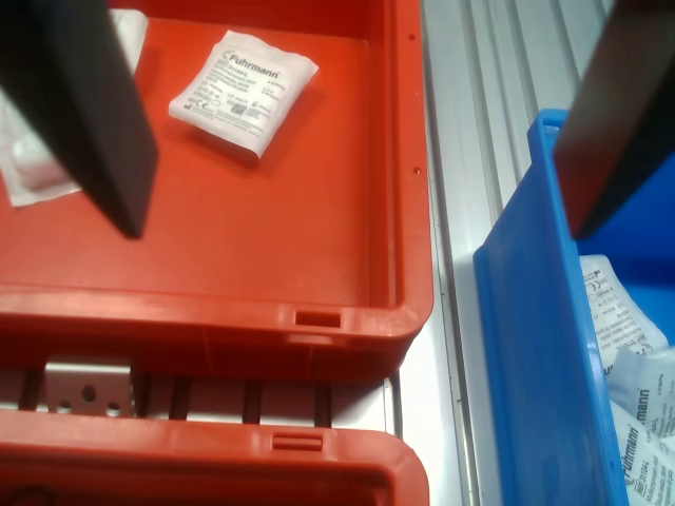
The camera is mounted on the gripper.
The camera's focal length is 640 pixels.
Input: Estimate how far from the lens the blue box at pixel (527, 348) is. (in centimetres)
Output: Approximately 32.9 cm
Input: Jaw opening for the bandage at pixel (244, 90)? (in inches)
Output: Approximately 2.6 in
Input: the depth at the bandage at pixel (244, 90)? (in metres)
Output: Approximately 0.431 m
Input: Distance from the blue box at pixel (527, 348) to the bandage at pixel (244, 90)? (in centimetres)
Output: Approximately 24.6 cm
